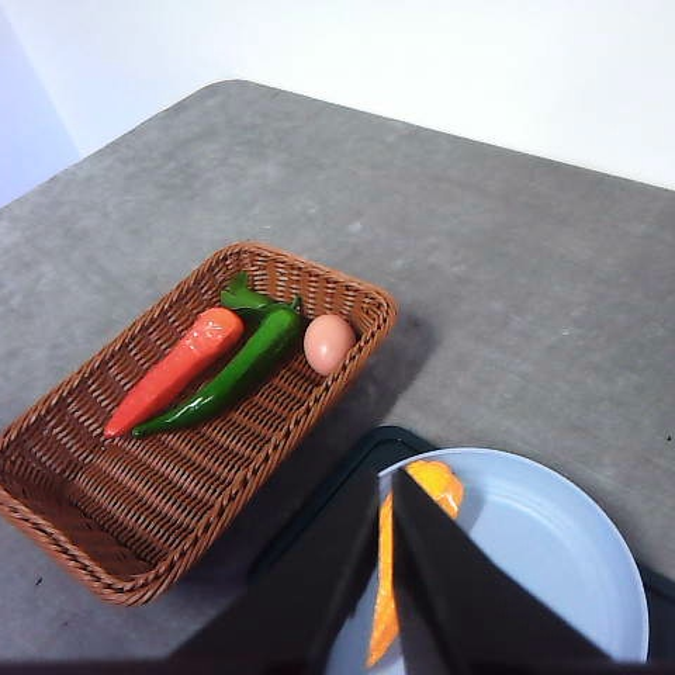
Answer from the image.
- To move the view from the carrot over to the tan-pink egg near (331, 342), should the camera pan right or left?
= right
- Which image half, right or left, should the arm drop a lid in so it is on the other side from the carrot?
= right
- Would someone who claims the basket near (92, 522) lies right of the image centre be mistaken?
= yes
